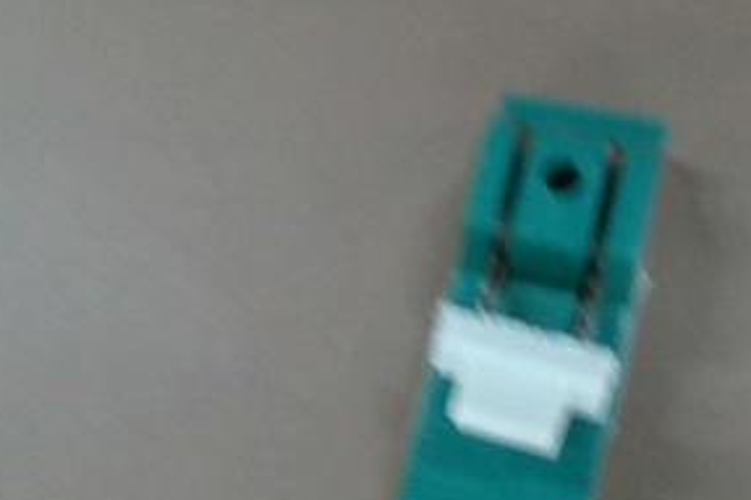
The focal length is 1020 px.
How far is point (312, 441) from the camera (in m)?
0.27
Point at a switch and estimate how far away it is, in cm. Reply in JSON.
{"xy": [529, 365], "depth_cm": 21.3}
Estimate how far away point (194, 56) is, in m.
0.30
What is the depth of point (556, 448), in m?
0.23
